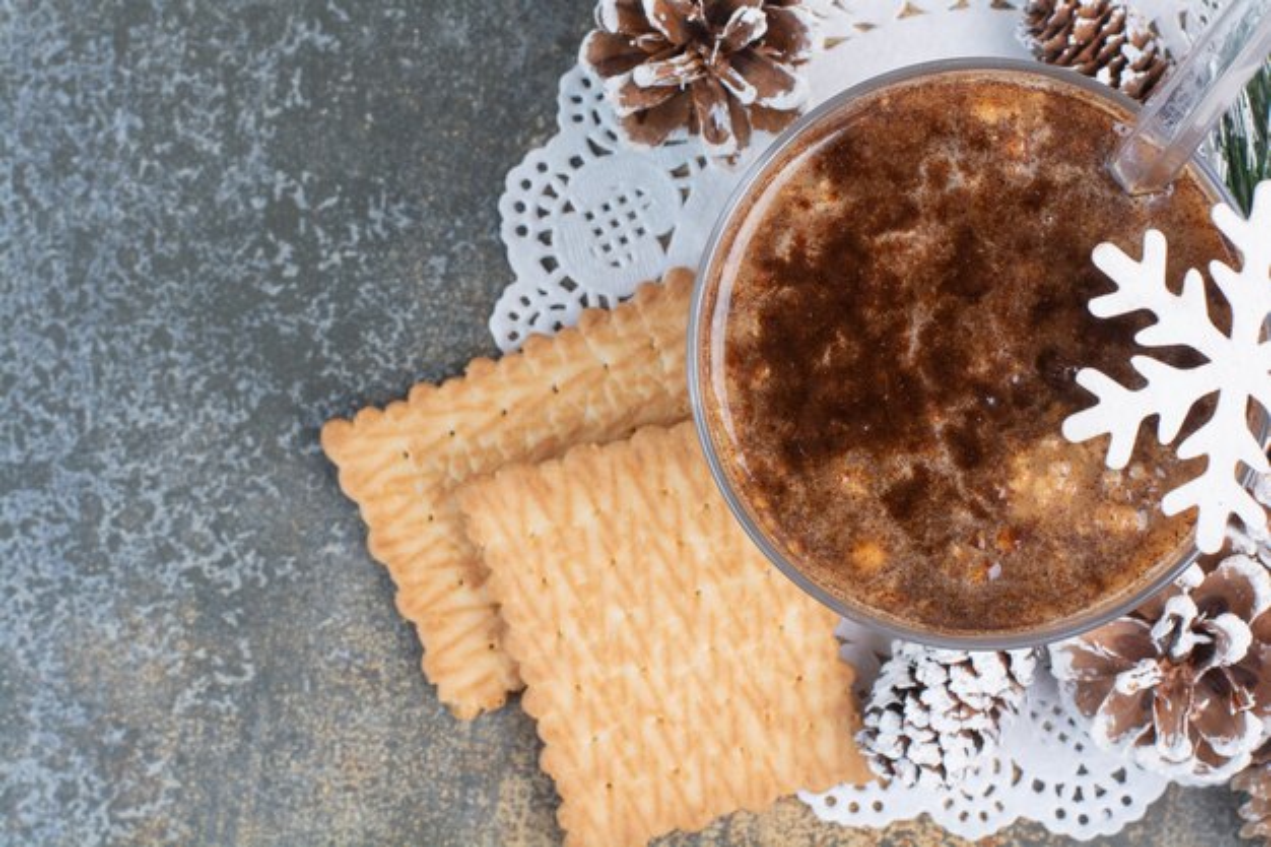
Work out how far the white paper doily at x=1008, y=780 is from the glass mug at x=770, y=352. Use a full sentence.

The distance from the white paper doily at x=1008, y=780 to the glass mug at x=770, y=352 is 3.7 in.

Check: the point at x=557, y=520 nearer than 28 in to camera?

yes

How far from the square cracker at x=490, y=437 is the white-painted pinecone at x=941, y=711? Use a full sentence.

The straight-line distance between the white-painted pinecone at x=941, y=711 and the square cracker at x=490, y=437 is 3.4 in.

